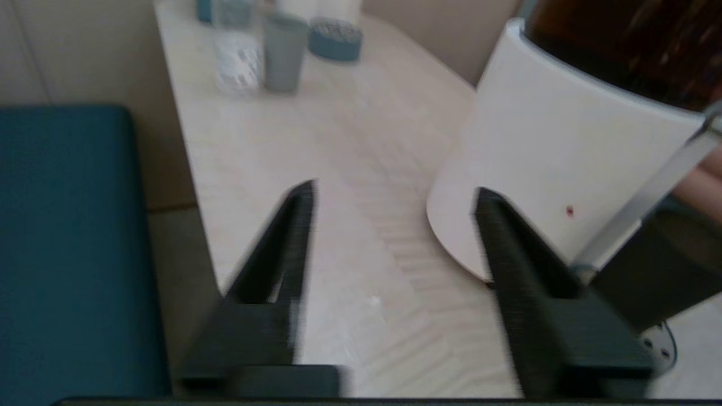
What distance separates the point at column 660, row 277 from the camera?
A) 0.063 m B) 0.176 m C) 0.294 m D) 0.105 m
C
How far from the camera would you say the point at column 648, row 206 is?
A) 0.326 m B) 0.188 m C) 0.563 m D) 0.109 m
A
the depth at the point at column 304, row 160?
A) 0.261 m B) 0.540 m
B
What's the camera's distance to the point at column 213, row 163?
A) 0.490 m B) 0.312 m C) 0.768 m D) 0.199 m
A
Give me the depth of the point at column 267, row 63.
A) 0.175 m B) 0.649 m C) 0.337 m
B
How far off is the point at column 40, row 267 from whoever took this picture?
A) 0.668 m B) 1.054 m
A
